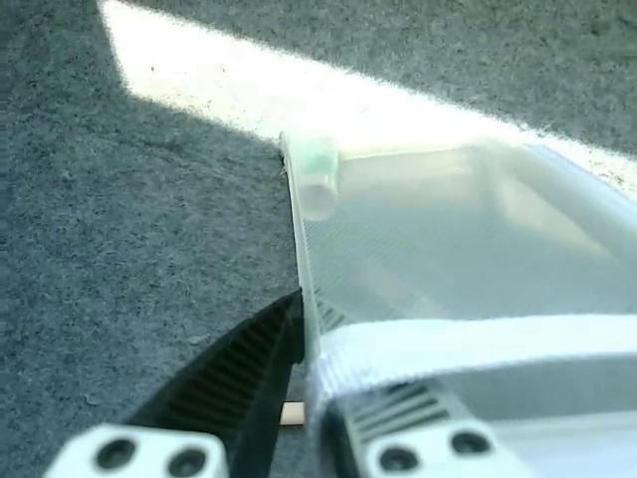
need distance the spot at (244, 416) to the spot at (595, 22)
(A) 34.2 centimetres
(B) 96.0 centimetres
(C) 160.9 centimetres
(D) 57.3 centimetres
A
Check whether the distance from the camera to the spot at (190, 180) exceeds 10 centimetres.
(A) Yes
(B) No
A
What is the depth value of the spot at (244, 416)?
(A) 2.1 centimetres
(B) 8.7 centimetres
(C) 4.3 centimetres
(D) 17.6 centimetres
B
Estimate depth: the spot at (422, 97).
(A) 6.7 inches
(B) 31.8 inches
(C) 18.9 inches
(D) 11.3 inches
D
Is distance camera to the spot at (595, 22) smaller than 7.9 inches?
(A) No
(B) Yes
A
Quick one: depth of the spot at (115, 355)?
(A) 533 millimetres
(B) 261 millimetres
B
